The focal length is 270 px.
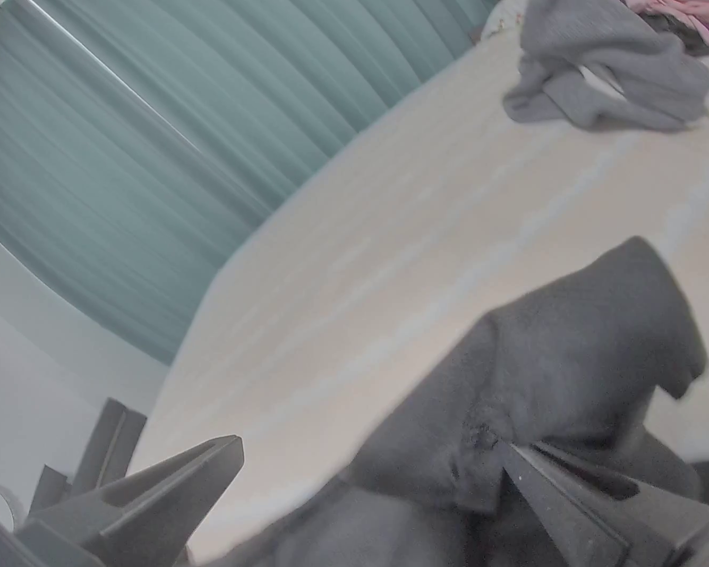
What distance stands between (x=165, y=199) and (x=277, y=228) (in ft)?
3.228

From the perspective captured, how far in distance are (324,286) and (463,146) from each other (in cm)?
24.4

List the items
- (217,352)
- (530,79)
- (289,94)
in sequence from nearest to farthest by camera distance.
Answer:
(530,79) → (217,352) → (289,94)

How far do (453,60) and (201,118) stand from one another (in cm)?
121.5

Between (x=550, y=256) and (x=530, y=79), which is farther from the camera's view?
(x=530, y=79)

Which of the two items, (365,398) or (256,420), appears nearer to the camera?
(365,398)

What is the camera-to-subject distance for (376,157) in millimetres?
543

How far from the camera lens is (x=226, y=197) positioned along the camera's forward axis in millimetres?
1344

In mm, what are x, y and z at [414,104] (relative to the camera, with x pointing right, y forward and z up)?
(164, 689, 503)

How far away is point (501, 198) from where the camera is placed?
20.4 centimetres

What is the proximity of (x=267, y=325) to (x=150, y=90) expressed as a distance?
143.7 cm

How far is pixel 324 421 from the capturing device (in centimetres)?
18.5

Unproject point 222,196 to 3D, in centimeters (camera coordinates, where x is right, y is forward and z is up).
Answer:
(-68.7, 133.6, 46.1)

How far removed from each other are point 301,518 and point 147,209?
1720 millimetres

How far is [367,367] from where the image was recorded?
0.192m

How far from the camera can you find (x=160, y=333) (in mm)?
1823

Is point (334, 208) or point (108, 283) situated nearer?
point (334, 208)

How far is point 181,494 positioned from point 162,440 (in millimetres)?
550

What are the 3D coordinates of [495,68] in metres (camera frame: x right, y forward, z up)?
(0.286, 0.449, 0.452)

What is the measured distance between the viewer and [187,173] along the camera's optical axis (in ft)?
4.077

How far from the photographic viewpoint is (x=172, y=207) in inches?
52.32

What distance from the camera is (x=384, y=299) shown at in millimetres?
228

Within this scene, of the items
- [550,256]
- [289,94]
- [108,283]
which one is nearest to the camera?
[550,256]
